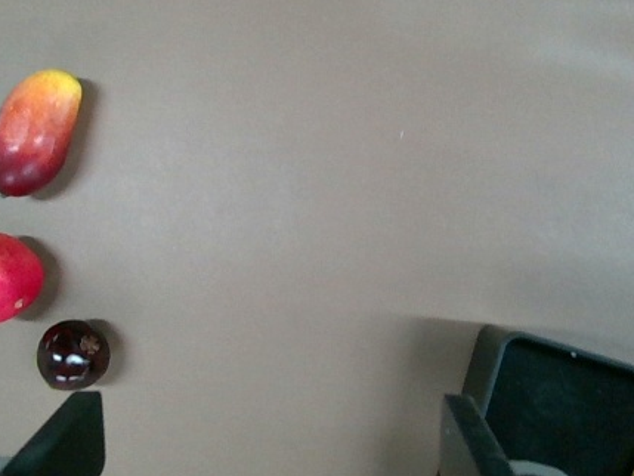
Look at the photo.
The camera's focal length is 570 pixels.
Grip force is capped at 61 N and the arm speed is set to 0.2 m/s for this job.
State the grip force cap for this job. 61 N
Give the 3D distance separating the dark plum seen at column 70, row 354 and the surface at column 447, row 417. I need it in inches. 16.5 inches
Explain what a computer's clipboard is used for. It temporarily holds copied or cut data so that it can be pasted somewhere else.
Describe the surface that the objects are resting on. They are on a plain, smooth, greyish-beige surface.
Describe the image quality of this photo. The photo is somewhat soft and grainy, but the objects are still easy to make out.
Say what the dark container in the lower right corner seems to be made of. Dark plastic, by the look of it
